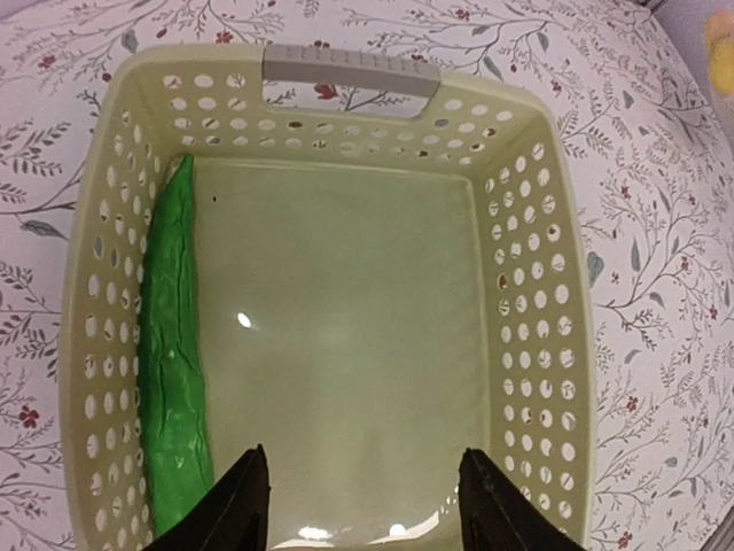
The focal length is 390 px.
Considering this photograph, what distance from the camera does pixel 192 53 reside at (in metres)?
0.137

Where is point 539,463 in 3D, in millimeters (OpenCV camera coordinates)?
(88, 97, 167)

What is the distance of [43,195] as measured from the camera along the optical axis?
0.601 feet

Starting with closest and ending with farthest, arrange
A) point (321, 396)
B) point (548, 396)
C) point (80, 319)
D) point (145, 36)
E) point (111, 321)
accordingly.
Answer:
point (80, 319) → point (111, 321) → point (548, 396) → point (321, 396) → point (145, 36)

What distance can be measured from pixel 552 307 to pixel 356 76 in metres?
0.139

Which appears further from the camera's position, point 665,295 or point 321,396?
point 665,295

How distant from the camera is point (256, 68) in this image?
0.482 feet

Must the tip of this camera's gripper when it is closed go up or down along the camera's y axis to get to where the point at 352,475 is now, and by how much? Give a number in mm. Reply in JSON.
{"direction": "down", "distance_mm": 59}

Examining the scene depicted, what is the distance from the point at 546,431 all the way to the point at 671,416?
0.698ft

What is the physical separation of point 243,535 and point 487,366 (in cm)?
17.9

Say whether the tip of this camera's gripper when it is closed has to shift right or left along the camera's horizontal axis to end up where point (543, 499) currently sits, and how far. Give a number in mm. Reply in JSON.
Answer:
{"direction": "right", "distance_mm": 89}

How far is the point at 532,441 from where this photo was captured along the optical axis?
0.175 m

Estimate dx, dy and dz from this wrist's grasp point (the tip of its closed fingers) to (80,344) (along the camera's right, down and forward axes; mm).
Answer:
(-100, -26, 18)

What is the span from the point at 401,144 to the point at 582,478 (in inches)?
7.59

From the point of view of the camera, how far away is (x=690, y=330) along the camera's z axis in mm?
284

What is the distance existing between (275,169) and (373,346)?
11.5 centimetres

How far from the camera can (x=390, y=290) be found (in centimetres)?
21.9

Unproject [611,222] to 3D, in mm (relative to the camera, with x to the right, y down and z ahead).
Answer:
(206, -40, 279)

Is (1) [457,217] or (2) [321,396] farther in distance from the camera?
(1) [457,217]

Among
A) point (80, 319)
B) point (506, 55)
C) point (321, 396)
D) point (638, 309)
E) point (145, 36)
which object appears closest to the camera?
point (80, 319)

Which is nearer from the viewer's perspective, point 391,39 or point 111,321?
point 111,321

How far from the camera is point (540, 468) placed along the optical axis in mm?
165

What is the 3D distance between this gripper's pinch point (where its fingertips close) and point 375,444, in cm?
11.3

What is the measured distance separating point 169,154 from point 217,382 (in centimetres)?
12.9

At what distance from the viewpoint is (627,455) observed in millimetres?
238

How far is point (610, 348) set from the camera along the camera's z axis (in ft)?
0.827

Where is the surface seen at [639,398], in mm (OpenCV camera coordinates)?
(223, 104, 251)
